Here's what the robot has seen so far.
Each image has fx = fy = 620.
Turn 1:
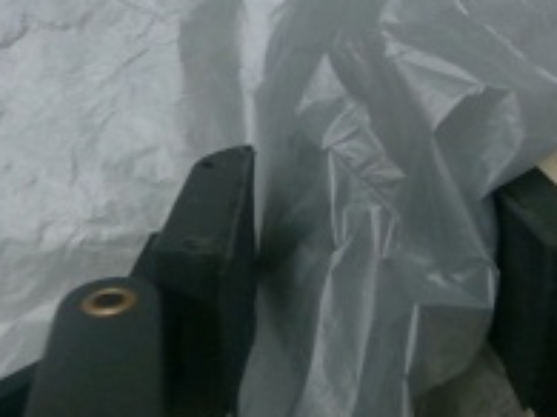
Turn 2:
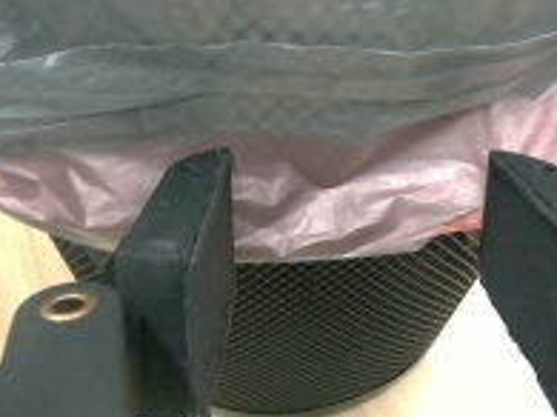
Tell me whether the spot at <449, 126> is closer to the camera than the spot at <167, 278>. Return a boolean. False
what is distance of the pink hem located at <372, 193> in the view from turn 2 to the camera 99 millimetres
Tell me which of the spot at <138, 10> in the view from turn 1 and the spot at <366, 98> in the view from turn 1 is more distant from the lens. The spot at <138, 10> in the view from turn 1
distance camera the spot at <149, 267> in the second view 70 millimetres
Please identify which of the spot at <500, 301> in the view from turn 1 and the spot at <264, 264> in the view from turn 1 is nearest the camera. The spot at <500, 301> in the view from turn 1
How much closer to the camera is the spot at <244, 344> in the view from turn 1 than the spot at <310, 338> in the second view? 119 millimetres
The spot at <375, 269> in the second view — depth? 178 millimetres
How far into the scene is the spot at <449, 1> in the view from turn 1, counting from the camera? 88 millimetres
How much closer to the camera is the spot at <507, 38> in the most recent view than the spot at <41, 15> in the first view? 68 millimetres
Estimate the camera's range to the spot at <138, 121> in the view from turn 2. 93 millimetres
